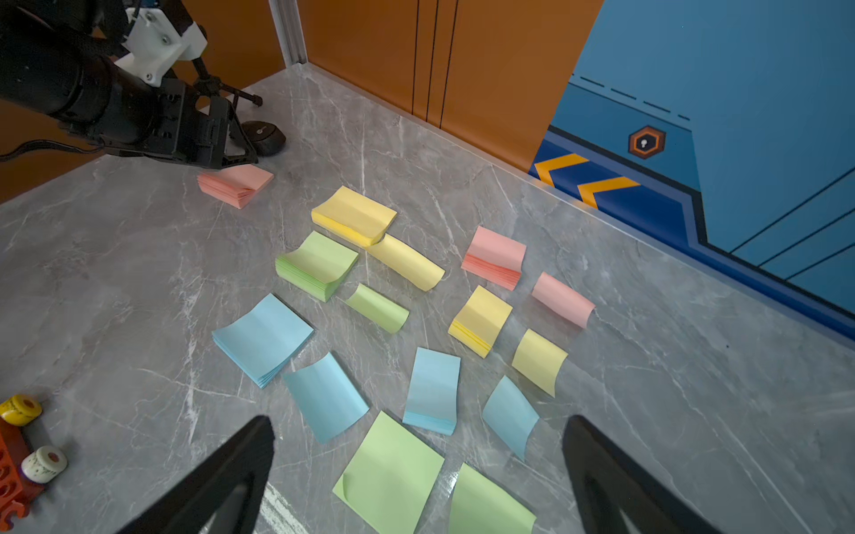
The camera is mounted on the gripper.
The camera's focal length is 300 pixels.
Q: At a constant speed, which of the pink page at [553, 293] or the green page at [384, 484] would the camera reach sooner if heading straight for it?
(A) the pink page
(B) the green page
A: (B)
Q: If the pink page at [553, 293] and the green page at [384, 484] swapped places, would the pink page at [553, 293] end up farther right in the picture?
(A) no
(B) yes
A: (A)
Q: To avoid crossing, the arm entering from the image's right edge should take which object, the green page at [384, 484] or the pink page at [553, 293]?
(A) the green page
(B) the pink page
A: (B)
